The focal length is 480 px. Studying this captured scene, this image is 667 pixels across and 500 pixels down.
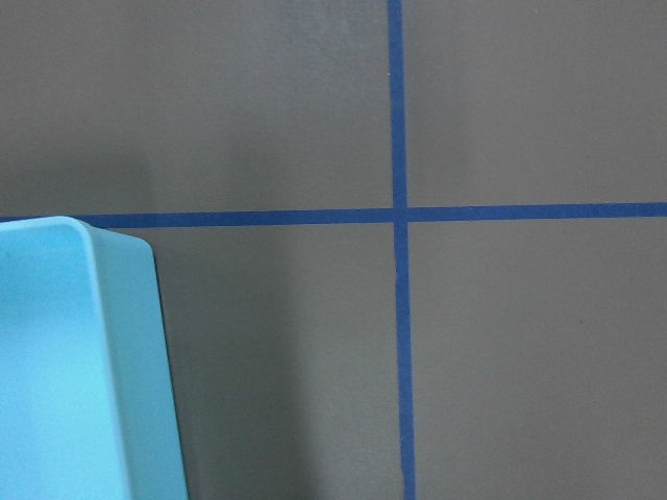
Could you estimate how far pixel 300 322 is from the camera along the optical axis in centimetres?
34.5

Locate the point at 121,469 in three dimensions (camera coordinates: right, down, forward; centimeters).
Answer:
(-10.8, 11.3, 24.5)

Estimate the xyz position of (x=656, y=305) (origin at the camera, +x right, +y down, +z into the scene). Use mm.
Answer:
(230, 41, 342)

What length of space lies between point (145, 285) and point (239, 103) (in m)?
0.141

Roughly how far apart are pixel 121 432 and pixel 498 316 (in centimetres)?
25.1

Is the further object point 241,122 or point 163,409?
point 241,122

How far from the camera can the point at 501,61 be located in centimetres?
33.6

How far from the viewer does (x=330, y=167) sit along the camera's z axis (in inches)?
13.41

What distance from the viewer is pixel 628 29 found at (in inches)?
13.15

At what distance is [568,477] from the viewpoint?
1.142ft

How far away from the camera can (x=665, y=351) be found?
1.127 ft

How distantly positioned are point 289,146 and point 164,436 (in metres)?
0.212

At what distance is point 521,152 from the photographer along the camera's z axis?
0.339 metres

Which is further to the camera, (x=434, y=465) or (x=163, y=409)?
(x=434, y=465)

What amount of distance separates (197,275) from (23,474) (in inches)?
7.63

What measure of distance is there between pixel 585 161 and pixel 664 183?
58 millimetres

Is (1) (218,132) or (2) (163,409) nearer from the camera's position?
(2) (163,409)

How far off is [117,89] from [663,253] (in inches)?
15.94

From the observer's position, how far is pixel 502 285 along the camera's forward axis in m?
0.343

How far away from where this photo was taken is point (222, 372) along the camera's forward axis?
0.347 m

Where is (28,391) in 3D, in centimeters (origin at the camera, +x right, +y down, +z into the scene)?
(-22.0, 10.3, 34.6)
